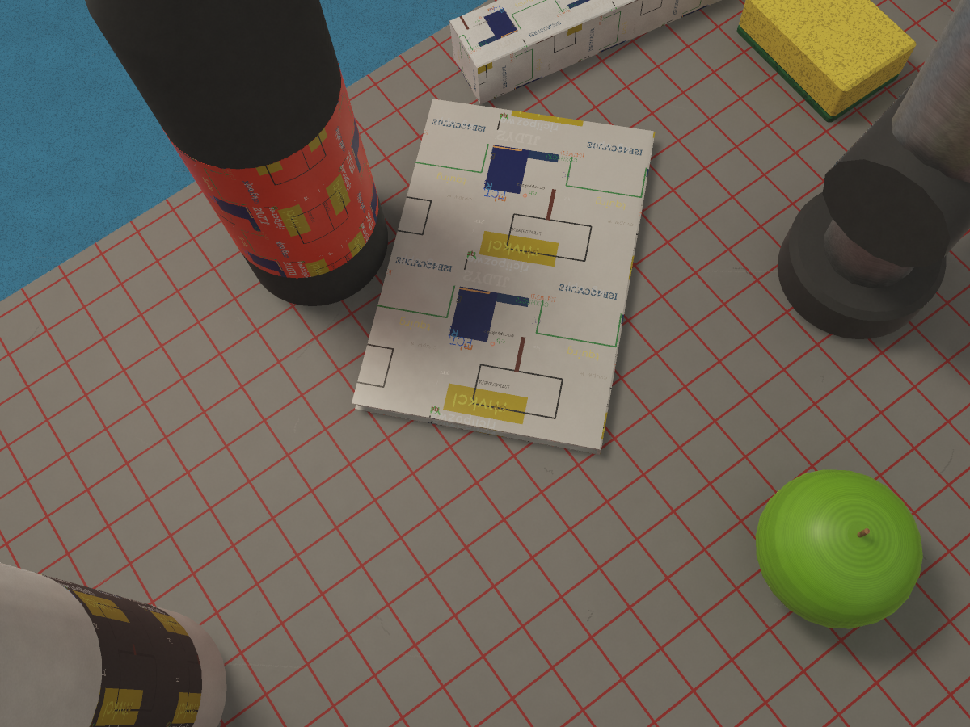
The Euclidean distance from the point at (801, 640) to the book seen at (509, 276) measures 10.1 inches.
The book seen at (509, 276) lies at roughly 22.2 inches from the camera.
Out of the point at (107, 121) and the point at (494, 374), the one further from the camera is the point at (107, 121).
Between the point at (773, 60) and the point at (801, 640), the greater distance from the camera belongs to the point at (773, 60).
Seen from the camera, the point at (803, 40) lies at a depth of 23.0 inches.
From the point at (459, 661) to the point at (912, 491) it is 10.4 inches.
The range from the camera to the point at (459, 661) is 19.7 inches.
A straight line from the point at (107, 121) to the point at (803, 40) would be 44.7 inches long.
